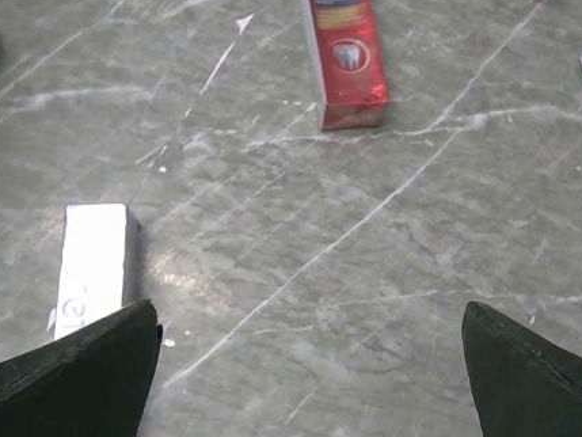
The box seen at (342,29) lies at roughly 462 millimetres from the camera.
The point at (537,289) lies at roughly 432 millimetres from the camera.
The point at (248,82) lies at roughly 483 millimetres from the camera.
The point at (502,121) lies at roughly 485 millimetres from the camera.
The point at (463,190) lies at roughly 459 millimetres from the camera.
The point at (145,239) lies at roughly 430 millimetres from the camera.
